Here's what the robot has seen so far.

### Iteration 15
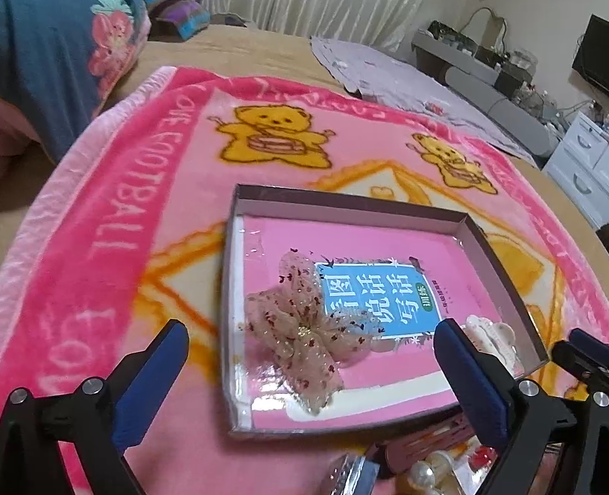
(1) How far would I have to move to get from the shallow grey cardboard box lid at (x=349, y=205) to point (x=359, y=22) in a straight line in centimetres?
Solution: 268.3 cm
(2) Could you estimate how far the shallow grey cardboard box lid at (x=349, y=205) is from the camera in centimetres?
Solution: 33.3 cm

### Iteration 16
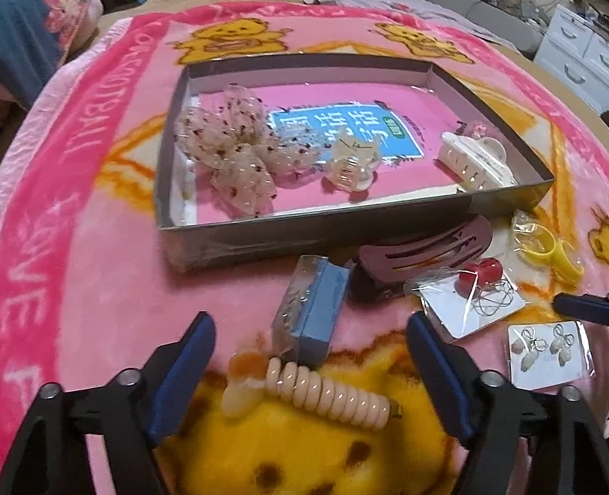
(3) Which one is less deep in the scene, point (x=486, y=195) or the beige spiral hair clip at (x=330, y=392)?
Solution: the beige spiral hair clip at (x=330, y=392)
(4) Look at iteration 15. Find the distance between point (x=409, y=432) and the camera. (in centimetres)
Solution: 19.2 cm
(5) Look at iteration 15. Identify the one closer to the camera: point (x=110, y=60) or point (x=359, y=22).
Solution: point (x=110, y=60)
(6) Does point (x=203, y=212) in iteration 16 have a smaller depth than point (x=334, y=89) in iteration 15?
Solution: yep
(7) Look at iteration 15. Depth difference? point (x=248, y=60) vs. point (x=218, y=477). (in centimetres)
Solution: 62.7 cm
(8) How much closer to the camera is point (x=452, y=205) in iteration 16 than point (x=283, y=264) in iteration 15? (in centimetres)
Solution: 6.7 cm
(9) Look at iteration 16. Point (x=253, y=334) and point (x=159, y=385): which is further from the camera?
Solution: point (x=253, y=334)
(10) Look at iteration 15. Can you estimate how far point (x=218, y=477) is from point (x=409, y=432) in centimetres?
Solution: 14.2 cm
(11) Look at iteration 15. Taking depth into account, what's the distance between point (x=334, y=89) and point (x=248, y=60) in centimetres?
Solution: 28.6 cm
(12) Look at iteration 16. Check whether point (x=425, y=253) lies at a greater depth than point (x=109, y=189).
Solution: nope
